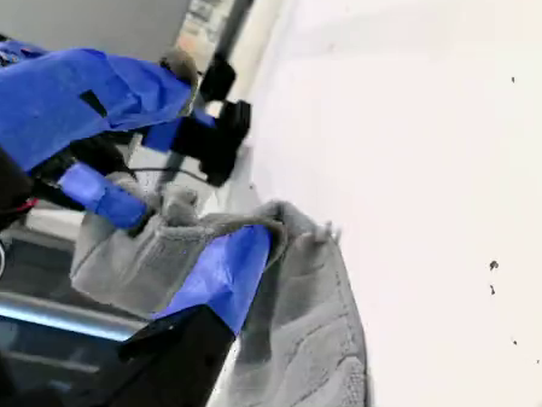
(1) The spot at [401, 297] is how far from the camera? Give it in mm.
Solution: 244 mm
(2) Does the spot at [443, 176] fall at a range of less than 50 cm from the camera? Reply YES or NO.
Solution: YES
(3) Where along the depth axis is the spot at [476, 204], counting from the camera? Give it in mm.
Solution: 217 mm
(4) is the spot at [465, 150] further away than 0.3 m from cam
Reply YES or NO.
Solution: NO
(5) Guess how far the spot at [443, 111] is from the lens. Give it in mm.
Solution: 263 mm
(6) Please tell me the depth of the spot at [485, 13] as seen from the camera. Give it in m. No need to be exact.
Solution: 0.26 m
